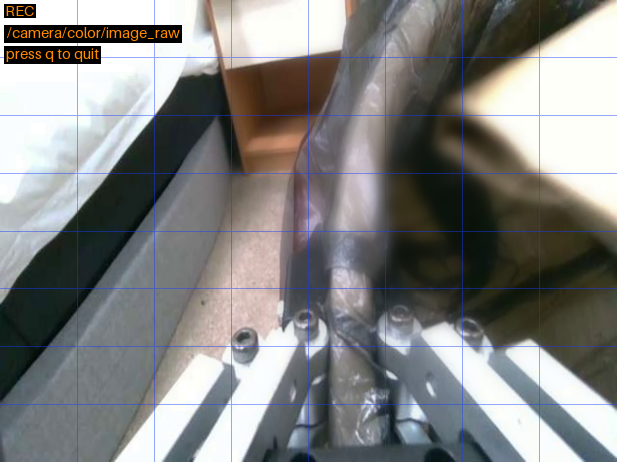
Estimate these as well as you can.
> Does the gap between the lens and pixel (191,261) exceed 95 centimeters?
Nope.
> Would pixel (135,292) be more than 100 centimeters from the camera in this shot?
Nope.
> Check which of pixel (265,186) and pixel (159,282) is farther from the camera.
Given pixel (265,186) and pixel (159,282), the farther one from the lens is pixel (265,186).
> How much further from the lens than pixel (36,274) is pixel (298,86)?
Seen from the camera, pixel (298,86) lies further off than pixel (36,274) by about 88 centimeters.
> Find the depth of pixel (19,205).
The distance from the camera to pixel (19,205) is 36 centimeters.
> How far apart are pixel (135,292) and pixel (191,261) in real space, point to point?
Measured point to point, pixel (135,292) and pixel (191,261) are 19 centimeters apart.
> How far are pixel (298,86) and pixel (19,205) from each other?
The estimated distance from pixel (19,205) to pixel (298,86) is 106 centimeters.
